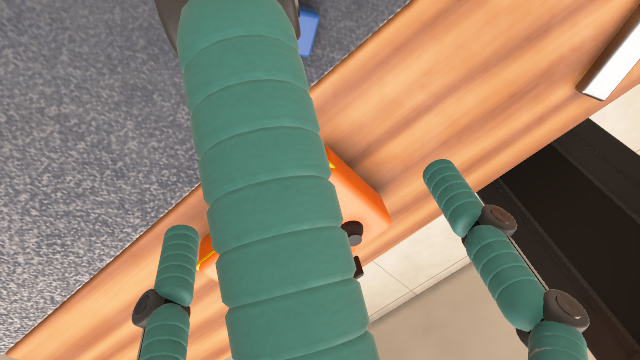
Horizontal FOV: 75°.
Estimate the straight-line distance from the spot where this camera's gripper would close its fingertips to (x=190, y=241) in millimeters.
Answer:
65

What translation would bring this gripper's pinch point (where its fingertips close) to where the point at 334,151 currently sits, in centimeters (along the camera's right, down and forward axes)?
(2.6, -1.2, 24.0)

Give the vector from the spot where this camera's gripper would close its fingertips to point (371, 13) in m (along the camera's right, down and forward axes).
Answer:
(0.053, -0.118, 0.162)

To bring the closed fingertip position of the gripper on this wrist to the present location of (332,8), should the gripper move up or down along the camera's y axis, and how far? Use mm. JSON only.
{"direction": "up", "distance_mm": 119}

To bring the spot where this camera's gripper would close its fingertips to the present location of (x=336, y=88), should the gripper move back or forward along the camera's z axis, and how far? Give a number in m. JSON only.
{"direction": "forward", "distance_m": 0.198}

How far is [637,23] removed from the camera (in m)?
0.370

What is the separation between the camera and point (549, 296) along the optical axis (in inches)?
5.25

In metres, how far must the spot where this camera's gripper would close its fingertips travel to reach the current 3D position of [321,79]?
0.206

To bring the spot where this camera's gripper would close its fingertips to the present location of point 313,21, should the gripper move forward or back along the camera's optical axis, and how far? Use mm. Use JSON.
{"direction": "forward", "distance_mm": 140}

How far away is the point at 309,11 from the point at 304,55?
1.30 inches

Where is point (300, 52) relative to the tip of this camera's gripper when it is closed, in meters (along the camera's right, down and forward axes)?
(-0.004, -0.084, 0.153)

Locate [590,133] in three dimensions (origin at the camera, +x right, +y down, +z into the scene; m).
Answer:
(0.515, -0.089, 0.795)

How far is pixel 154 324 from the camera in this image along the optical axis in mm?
153

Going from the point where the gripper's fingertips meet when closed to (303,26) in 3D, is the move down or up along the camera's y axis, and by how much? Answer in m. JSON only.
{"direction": "up", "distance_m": 0.100}

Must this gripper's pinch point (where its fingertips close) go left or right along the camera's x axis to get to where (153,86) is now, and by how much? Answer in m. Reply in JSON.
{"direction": "left", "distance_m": 0.126}

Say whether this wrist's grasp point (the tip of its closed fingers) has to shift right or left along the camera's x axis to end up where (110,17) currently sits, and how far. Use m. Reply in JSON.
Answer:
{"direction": "left", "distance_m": 0.142}

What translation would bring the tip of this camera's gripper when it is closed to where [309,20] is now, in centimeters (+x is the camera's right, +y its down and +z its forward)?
(0.3, -10.4, 13.9)

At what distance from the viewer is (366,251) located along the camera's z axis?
517 mm

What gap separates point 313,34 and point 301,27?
1.1 centimetres
